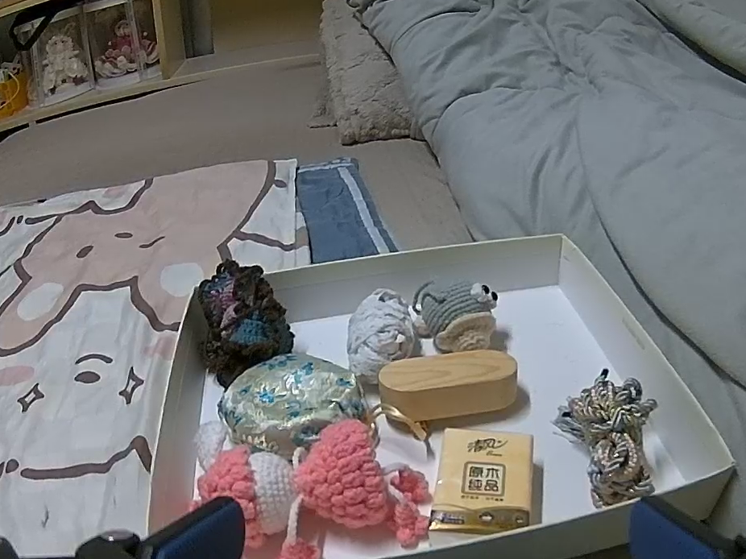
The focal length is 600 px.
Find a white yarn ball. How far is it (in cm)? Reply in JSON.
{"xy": [382, 333], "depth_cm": 40.8}
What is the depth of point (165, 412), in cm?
34.9
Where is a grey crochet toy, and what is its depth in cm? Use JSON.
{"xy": [453, 312], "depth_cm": 42.4}
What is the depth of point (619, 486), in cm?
32.0
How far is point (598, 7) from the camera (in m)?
0.732
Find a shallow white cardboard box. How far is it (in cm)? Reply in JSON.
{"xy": [561, 319], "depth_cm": 48.5}
